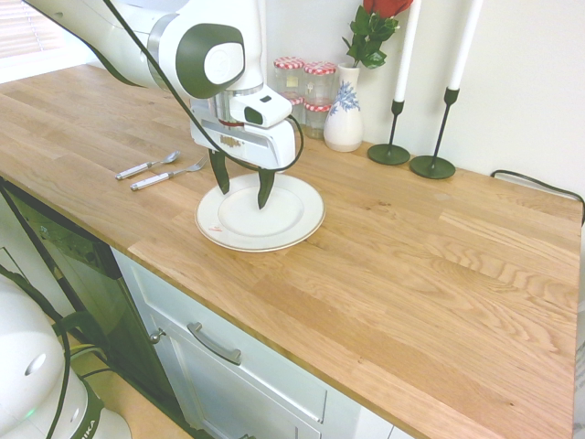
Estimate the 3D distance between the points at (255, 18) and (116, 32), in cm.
17.2
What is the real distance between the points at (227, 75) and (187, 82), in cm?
5.2
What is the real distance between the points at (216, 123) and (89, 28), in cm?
21.8
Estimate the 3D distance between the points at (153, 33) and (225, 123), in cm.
16.8
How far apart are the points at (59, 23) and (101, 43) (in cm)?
4.6
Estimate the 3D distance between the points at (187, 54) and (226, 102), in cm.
12.2
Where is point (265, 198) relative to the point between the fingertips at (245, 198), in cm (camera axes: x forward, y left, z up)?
-4.0, -4.1, -0.1
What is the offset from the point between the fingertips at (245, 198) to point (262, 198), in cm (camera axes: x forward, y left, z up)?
-4.5, -3.6, -0.3
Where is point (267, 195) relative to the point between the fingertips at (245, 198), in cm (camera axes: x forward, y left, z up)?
-3.9, -4.4, 0.4
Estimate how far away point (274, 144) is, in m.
0.530
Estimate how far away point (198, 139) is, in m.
0.629
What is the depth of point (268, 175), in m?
0.597
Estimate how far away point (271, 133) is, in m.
0.521
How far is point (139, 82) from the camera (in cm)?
46.2
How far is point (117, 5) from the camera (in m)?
0.430
